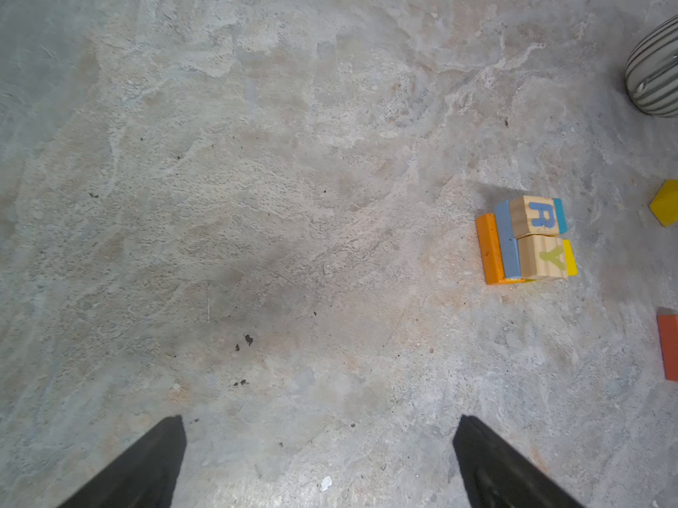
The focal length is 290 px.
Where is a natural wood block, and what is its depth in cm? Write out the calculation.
Position in the image: (541, 250)
Endpoints: (520, 259), (565, 254)
Span in pixels = sqrt((565 - 520)^2 + (259 - 254)^2) = 45 px
Actual span: about 3.4 cm
Distance from the camera = focal length * actual span / span in pixels = 290 * 3.4 / 45 = 21.9 cm
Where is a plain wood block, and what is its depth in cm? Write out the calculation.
Position in the image: (532, 210)
Endpoints: (511, 218), (556, 214)
Span in pixels = sqrt((556 - 511)^2 + (218 - 214)^2) = 45 px
Actual span: about 3.5 cm
Distance from the camera = focal length * actual span / span in pixels = 290 * 3.5 / 45 = 22.6 cm
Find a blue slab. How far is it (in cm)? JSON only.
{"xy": [509, 250], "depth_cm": 24.1}
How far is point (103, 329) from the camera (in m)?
0.181
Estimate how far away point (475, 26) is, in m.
0.320
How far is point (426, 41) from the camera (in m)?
0.297
